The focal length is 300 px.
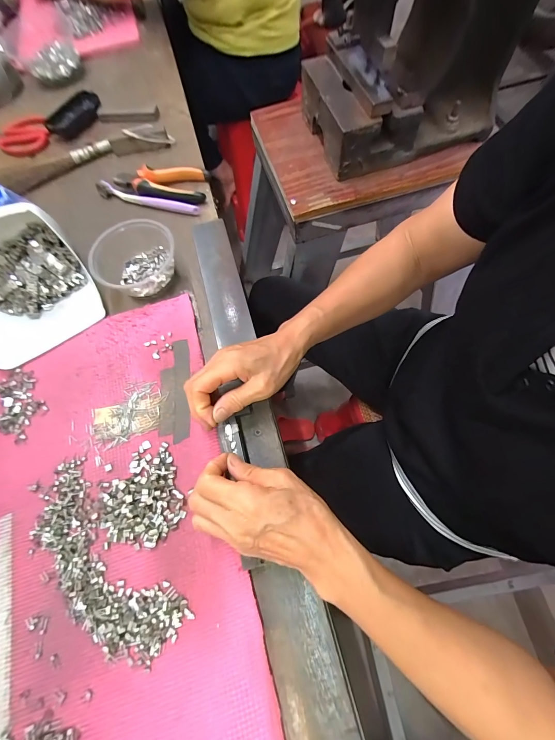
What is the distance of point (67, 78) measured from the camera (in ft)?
2.028

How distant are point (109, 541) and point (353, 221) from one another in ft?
1.927

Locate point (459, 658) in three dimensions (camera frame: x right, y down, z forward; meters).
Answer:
(0.125, 0.198, 0.208)

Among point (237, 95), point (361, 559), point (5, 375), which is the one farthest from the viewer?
point (237, 95)

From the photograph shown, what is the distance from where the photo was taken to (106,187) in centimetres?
48.1

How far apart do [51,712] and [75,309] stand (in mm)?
405

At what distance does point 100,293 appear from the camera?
40.3 centimetres

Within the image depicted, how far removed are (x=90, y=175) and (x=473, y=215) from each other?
57.9 cm

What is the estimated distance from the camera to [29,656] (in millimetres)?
270

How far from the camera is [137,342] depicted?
1.244 feet

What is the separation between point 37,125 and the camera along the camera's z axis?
55.9 centimetres

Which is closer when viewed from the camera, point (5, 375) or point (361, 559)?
point (361, 559)

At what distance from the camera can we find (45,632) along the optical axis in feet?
0.904

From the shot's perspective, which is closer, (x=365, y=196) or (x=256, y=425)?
(x=256, y=425)

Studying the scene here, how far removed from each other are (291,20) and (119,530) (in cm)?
125.6

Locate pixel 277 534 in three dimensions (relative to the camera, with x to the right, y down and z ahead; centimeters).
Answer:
(0.0, 12.5, 23.2)

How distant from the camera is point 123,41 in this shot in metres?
0.679

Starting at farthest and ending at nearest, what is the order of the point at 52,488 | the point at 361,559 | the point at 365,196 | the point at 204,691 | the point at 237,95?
the point at 237,95
the point at 365,196
the point at 52,488
the point at 204,691
the point at 361,559

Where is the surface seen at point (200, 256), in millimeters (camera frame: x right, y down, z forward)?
(-110, -163, 433)

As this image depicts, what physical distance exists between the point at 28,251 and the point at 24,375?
0.168 m

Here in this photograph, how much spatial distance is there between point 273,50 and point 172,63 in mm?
418

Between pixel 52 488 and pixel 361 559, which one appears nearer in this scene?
pixel 361 559

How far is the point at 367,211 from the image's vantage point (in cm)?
53.5
